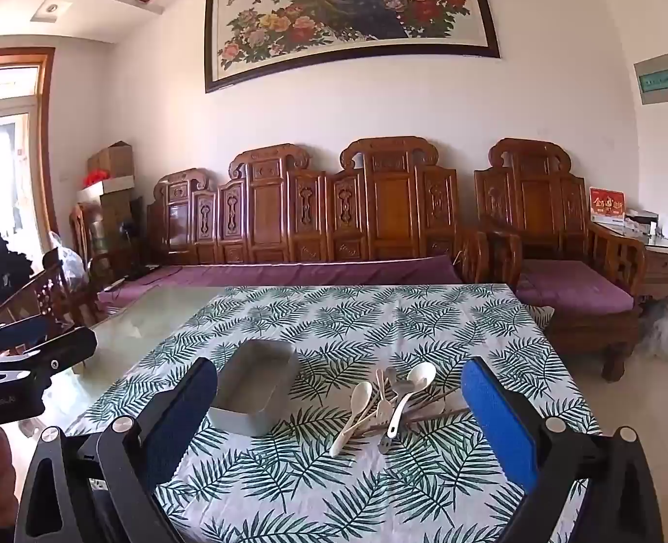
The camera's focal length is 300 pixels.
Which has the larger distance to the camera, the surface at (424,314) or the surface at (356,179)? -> surface at (356,179)
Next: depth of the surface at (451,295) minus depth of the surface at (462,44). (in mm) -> -365
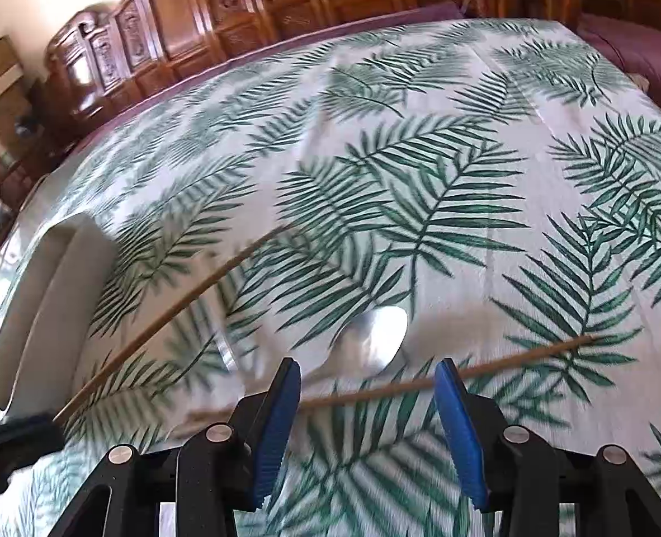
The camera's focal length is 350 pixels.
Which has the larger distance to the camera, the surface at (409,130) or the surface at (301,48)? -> surface at (301,48)
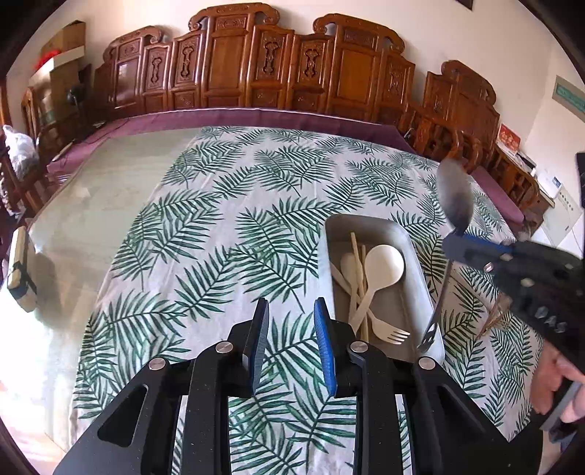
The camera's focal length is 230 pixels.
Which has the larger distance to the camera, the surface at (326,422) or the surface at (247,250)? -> surface at (247,250)
